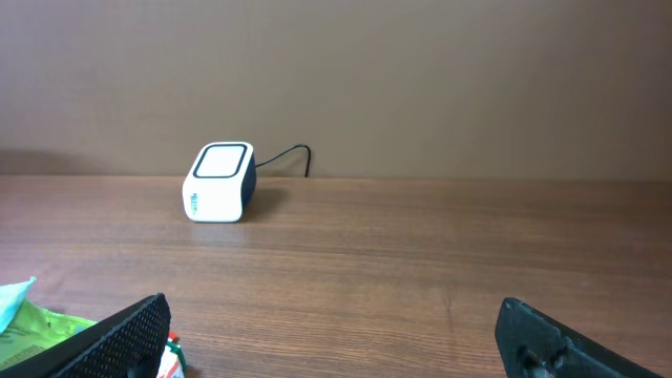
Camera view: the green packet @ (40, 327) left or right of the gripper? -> left
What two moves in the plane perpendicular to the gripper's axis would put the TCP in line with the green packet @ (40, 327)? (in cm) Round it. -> left 27 centimeters, down 17 centimeters
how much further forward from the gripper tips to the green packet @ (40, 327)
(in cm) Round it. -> 15 centimeters
